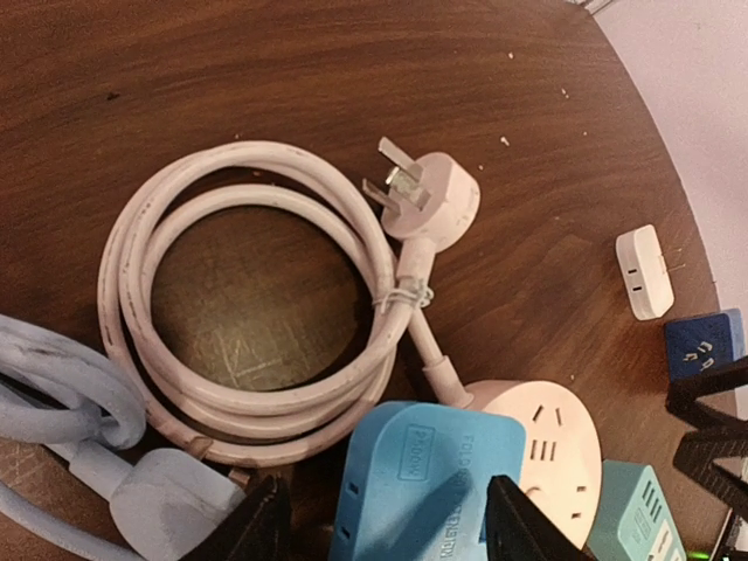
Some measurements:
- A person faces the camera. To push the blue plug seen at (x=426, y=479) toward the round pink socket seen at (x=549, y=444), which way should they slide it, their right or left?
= left
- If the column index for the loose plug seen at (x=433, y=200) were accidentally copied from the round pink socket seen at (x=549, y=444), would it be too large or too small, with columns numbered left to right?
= too large
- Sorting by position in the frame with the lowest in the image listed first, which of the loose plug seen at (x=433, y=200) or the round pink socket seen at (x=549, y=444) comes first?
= the round pink socket
